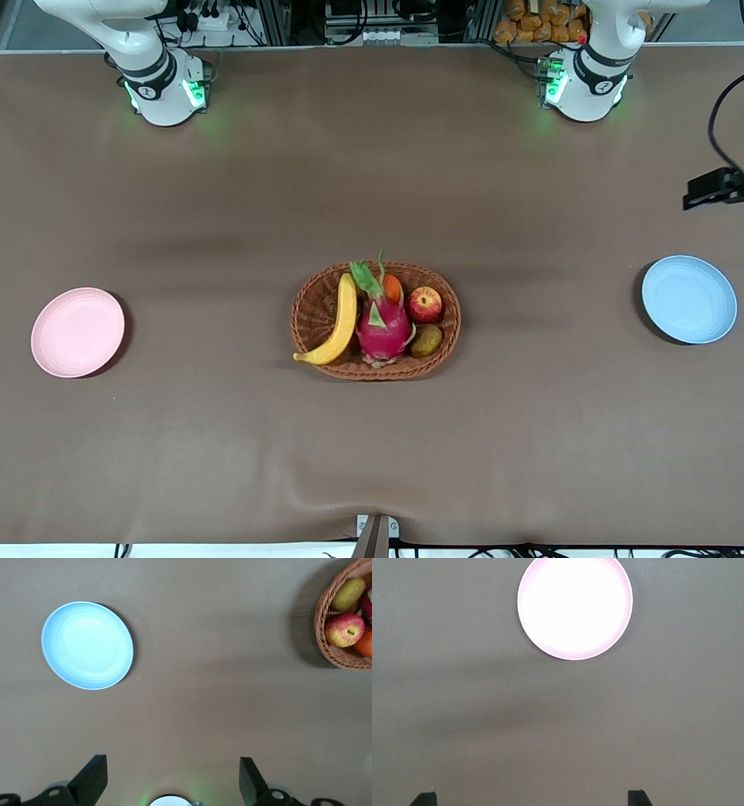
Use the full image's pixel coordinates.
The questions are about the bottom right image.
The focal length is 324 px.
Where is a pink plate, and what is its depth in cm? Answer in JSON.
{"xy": [574, 602], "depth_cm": 56.0}
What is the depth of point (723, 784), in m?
0.64
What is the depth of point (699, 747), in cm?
62.3
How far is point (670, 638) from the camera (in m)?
0.58
